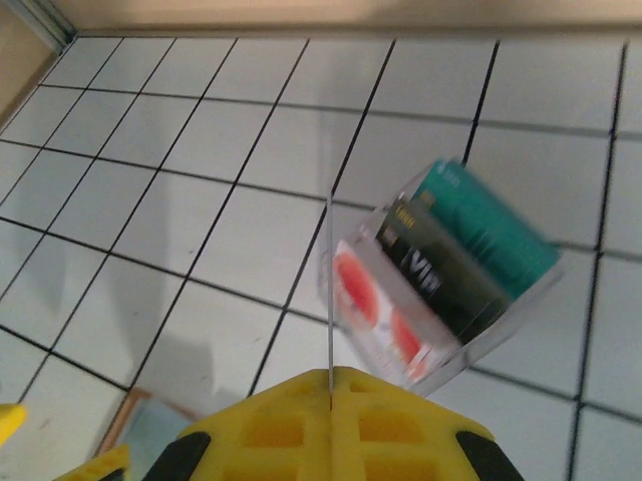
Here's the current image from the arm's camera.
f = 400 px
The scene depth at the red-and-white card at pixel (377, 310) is 0.241 m.
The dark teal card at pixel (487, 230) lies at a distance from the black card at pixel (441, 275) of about 0.036 m.
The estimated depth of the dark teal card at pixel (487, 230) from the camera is 0.226 m.
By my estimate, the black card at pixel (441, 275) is 0.235 m from the camera.
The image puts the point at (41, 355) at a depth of 0.351 m.
